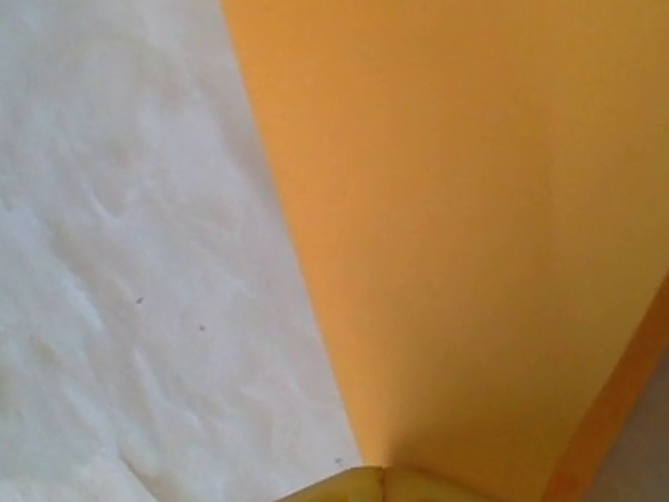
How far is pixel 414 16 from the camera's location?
0.272 ft

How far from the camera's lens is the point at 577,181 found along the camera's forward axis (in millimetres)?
75

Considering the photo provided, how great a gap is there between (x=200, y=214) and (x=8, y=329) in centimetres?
7.9

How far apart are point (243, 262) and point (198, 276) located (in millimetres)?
11

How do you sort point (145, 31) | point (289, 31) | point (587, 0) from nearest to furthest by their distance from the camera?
point (587, 0), point (289, 31), point (145, 31)

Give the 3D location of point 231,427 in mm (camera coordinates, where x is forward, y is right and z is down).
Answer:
(129, -17, 30)

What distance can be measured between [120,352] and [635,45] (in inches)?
4.34

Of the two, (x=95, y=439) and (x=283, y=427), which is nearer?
(x=283, y=427)

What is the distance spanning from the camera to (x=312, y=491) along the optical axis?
0.084 meters

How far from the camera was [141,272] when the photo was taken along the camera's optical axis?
135mm

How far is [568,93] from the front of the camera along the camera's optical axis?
0.241ft

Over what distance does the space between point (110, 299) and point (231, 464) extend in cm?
3.8

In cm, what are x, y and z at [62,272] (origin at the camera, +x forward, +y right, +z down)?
(15.2, -5.3, 0.4)

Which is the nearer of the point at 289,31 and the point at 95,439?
the point at 289,31

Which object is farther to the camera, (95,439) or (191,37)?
(95,439)

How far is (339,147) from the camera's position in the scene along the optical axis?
95mm

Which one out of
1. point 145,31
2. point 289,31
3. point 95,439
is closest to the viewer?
point 289,31

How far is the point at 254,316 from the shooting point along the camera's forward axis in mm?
118

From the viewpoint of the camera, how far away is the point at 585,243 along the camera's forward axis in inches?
3.01

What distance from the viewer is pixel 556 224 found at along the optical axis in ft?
0.256

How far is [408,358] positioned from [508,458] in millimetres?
17

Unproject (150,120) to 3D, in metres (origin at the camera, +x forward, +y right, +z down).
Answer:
(0.121, -0.029, -0.021)
